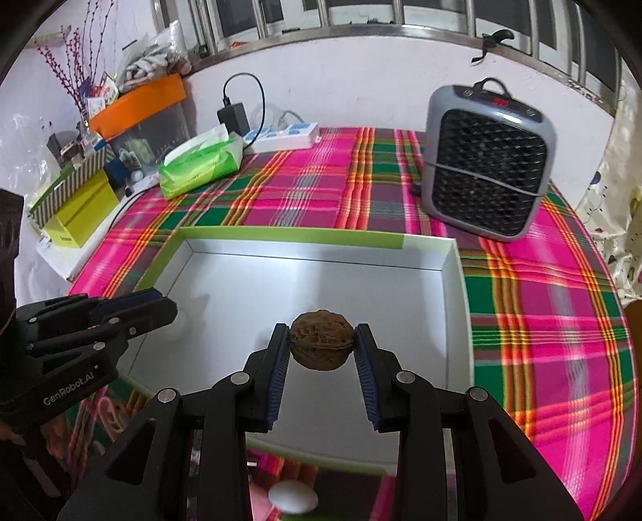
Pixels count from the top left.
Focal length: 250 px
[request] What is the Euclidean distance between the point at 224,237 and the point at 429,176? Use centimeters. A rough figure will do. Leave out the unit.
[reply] 19
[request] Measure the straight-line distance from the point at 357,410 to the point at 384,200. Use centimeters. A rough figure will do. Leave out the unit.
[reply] 20
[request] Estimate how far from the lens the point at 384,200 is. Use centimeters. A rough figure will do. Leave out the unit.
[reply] 25
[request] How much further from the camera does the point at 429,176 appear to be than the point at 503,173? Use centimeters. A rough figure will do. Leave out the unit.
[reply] 4
